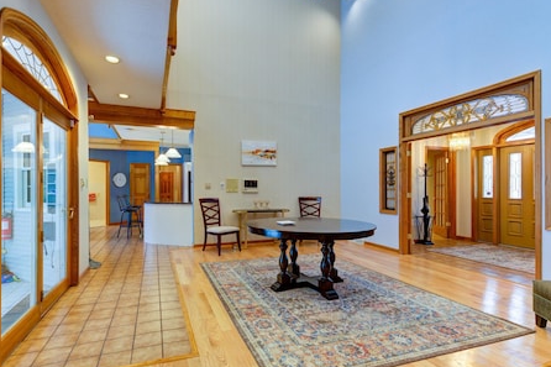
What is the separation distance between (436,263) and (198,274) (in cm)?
354

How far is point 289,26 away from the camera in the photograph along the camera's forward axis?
6778 millimetres

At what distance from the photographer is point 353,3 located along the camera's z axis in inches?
268

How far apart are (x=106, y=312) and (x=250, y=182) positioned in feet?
12.7

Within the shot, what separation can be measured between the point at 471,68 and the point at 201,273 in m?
4.66

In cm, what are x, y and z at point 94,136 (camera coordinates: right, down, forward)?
(-520, -134, 856)

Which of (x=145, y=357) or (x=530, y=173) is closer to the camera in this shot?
(x=145, y=357)

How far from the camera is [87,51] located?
3096 mm

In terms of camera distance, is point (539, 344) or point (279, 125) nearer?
point (539, 344)

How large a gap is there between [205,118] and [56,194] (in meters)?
3.30

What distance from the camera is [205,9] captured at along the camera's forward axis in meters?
6.07

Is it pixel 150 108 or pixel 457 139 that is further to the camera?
pixel 457 139

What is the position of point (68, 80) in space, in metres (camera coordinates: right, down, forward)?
(-2.15, -1.06, 3.09)

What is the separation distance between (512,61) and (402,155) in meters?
1.93

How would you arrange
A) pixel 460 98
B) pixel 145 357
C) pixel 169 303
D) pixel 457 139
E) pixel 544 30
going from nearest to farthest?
pixel 145 357, pixel 169 303, pixel 544 30, pixel 460 98, pixel 457 139

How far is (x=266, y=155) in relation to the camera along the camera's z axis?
6.41 meters

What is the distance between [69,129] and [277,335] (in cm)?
316

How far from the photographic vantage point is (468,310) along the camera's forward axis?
292 cm

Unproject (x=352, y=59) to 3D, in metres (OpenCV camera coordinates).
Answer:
(1.62, -2.64, 6.79)

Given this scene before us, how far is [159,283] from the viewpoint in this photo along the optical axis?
11.9 feet

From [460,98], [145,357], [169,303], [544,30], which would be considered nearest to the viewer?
[145,357]

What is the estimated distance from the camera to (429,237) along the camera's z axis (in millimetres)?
6813

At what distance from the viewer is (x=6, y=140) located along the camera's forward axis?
6.86 feet
